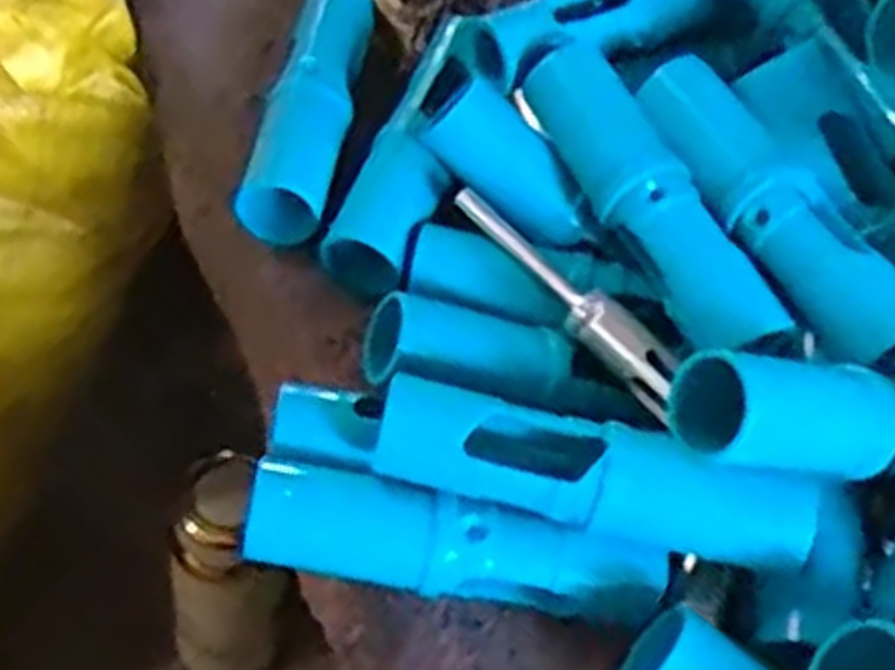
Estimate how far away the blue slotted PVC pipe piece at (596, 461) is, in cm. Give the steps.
Opposite edges: (381, 420), (817, 529)
Actual size ≈ 12.6 cm
Apparent size = √((817 − 381)² + (529 − 420)²) = 449 px
Focal length ≈ 1300 px
Distance = focal length × actual size ÷ apparent size = 1300 × 12.6 ÷ 449 = 36.5 cm
